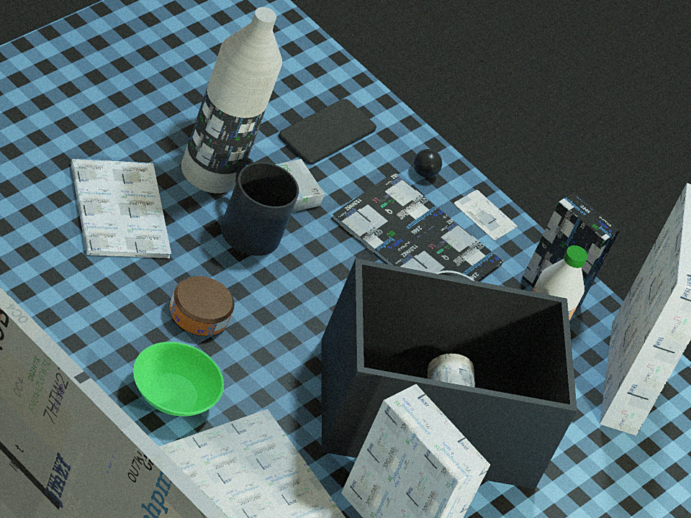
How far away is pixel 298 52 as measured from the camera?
4.150 meters

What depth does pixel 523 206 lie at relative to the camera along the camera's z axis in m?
5.472

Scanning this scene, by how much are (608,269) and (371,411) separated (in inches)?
75.78

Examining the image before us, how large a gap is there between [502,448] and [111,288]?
57.6 centimetres

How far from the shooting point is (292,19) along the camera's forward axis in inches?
165.30

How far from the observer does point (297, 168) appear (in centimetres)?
393.9

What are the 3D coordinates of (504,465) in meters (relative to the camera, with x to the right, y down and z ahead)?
(0.214, 0.276, 3.650)

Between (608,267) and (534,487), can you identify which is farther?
(608,267)

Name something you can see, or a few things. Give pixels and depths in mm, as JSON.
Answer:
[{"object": "book", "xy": [120, 208], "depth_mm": 3810}, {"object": "box", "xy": [651, 326], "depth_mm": 3671}]

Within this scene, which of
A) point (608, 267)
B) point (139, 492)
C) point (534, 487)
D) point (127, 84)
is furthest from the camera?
point (608, 267)

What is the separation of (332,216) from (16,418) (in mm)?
966

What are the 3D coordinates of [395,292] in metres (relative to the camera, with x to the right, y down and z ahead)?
(0.068, 0.045, 3.681)

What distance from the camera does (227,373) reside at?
12.050 ft

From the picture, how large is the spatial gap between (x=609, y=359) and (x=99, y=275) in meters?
0.738

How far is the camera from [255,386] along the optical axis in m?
3.671

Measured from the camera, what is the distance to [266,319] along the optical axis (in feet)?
12.337

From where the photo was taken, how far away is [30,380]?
301.3 cm

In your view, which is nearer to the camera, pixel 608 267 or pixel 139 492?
pixel 139 492
